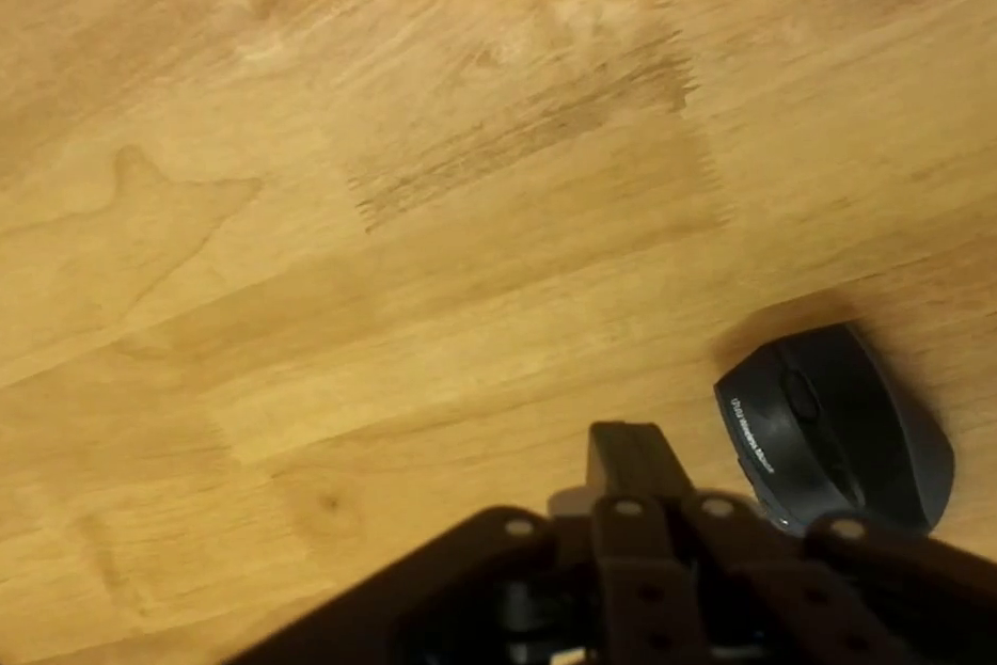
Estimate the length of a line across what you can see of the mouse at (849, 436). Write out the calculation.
Physical size: about 6.7 cm
Endpoints: (755, 488), (919, 399)
Size in the image = sqrt((919 - 755)^2 + (488 - 399)^2) = 187 px
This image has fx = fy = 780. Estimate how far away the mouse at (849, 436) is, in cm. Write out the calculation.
Depth = focal length * physical size / size in the image = 780 * 6.7 / 187 = 27.9 cm
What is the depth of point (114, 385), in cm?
37.7
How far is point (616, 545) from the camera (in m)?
0.116
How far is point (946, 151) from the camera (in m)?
0.269
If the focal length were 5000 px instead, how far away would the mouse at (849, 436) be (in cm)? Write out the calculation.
Depth = focal length * physical size / size in the image = 5000 * 6.7 / 187 = 179.1 cm
